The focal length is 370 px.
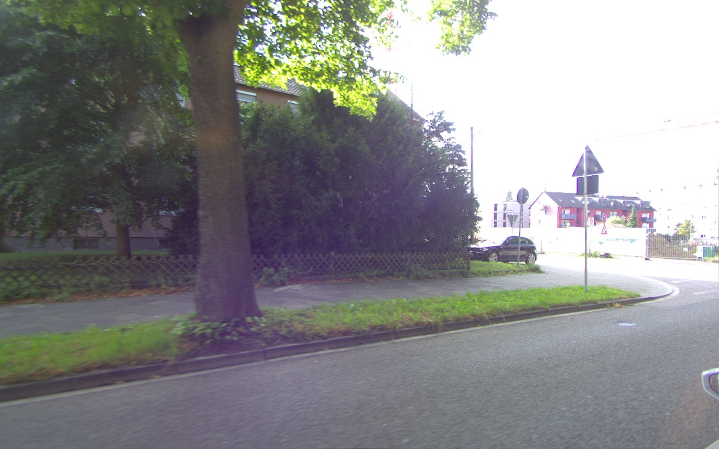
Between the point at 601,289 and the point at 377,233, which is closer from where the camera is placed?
the point at 601,289

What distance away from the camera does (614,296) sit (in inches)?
336

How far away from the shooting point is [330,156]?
1170cm

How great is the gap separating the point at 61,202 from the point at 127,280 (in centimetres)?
292

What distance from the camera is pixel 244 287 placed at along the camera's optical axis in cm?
481

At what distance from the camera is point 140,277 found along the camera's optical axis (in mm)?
8755

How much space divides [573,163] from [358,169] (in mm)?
6363

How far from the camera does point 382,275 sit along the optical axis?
10.5m

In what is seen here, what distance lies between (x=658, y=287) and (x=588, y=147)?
4.75 m

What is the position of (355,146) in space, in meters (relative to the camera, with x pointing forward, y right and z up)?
(11.52, -0.19, 2.44)

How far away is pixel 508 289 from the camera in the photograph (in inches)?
337

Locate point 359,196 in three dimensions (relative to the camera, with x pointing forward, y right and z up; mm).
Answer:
(11909, -92, 942)

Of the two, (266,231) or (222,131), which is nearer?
(222,131)

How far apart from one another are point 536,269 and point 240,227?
39.1 feet

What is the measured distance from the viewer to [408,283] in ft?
31.8

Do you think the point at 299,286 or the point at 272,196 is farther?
the point at 272,196

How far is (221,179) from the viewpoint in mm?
4665

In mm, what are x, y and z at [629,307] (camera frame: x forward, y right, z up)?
(7712, 5594, -1614)

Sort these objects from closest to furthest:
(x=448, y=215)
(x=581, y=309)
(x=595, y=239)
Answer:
1. (x=581, y=309)
2. (x=448, y=215)
3. (x=595, y=239)

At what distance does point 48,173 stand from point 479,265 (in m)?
12.6

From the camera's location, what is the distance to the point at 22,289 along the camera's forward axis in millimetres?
6615

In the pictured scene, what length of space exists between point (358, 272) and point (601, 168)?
6.57 metres

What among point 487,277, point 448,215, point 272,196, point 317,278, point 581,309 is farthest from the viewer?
point 448,215
